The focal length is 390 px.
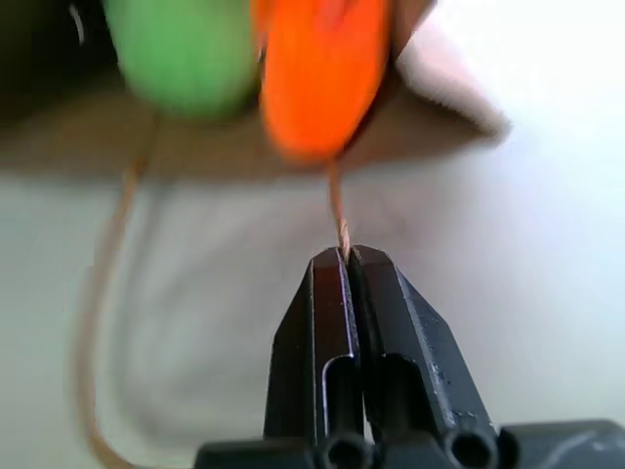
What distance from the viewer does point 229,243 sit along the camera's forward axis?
12.4cm

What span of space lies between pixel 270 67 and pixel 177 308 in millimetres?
80

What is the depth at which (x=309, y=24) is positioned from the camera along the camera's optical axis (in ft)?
0.382

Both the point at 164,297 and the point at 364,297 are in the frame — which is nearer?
the point at 364,297

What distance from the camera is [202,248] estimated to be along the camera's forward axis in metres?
0.124

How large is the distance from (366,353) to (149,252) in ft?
0.285

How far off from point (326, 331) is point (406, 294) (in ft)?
0.056

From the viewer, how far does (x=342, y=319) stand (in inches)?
2.65

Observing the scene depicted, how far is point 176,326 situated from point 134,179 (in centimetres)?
6.1

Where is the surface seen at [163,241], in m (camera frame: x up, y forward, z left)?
(-0.003, 0.127, 0.048)

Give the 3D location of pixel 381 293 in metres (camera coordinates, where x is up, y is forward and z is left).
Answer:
(-0.011, 0.071, -0.013)

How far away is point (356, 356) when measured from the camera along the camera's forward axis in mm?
63

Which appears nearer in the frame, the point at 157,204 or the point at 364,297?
the point at 364,297

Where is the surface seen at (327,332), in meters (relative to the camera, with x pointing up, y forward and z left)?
(-0.017, 0.066, -0.003)

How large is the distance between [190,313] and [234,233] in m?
0.029

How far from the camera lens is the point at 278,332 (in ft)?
0.226

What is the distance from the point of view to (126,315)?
0.373 feet

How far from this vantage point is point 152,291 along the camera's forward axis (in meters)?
0.118

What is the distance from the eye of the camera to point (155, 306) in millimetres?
115
